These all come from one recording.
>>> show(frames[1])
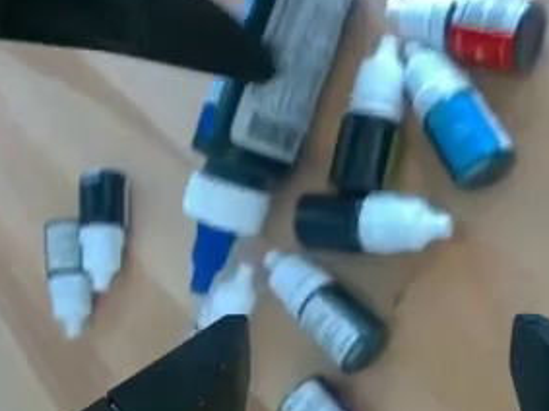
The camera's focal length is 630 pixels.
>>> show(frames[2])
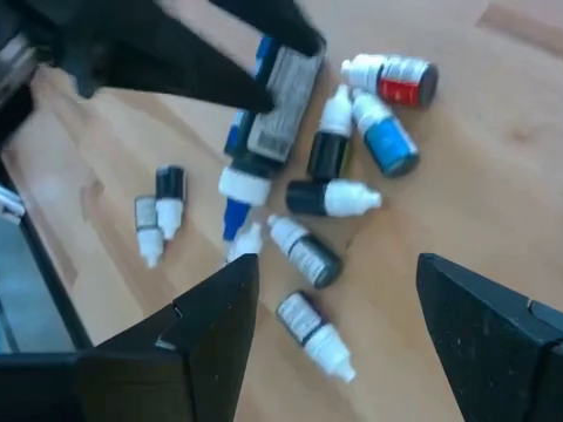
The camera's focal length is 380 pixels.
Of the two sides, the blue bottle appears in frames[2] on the right.
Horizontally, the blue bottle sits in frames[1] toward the right.
